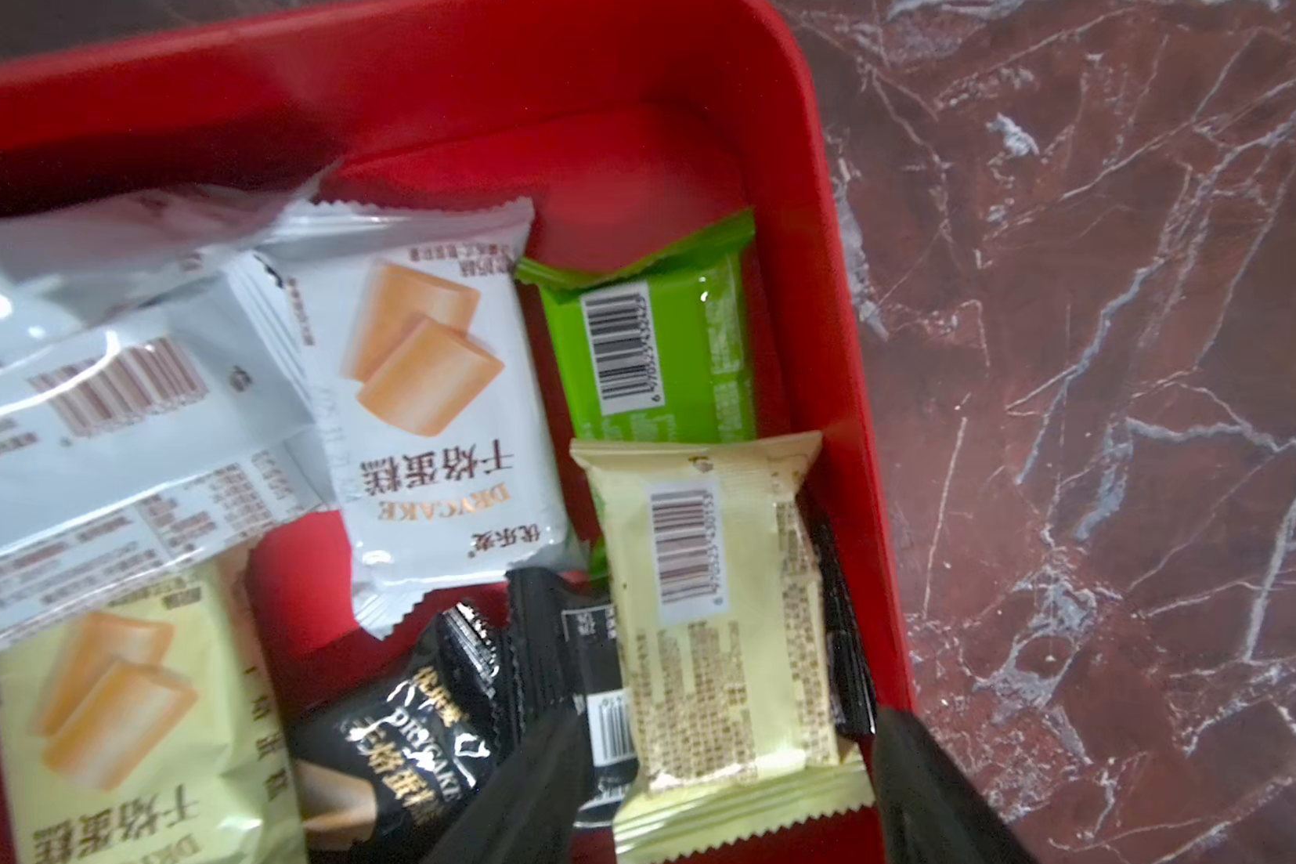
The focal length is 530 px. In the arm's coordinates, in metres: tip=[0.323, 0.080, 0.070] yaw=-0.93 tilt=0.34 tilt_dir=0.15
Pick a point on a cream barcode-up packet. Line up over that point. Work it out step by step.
Cream barcode-up packet: at (719, 608)
Going straight down, the gripper lands at: (720, 697)
Offset right in the picture ≈ 0.001 m
Offset up in the picture ≈ 0.016 m
Picture right, in the arm's axes = (cos(yaw), sin(yaw)) = (cos(-0.93), sin(-0.93)) = (0.598, -0.802)
Picture up, in the arm's axes = (-sin(yaw), cos(yaw)) = (0.802, 0.598)
Move = offset right * picture right + offset up * picture up = 0.001 * (0.598, -0.802) + 0.016 * (0.802, 0.598) = (0.013, 0.009) m
Goal = tip + move = (0.323, 0.080) + (0.013, 0.009) = (0.336, 0.089) m
Distance to move = sqrt(0.013^2 + 0.009^2) = 0.016 m
Lined up before moving (within 0.02 m)? 0.016 < 0.02, so yes
